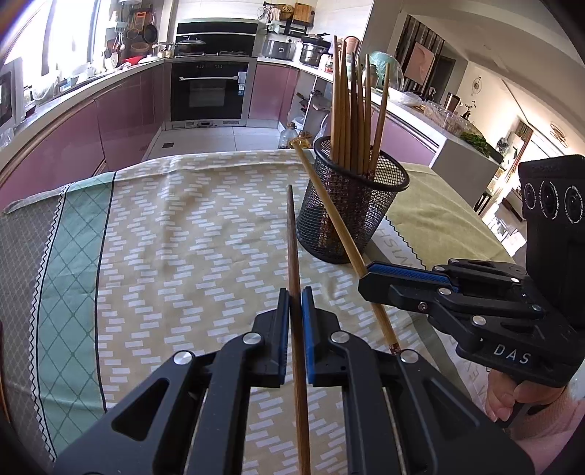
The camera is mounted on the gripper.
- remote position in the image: No remote in view
- the point at [124, 267] depth estimate (inches): 6.3
- the dark brown chopstick at [293, 256] range from camera (inches): 5.6
- greater camera distance (the point at [467, 113], the point at [158, 330]): point at [467, 113]
- patterned tablecloth (x, y): [176, 227]
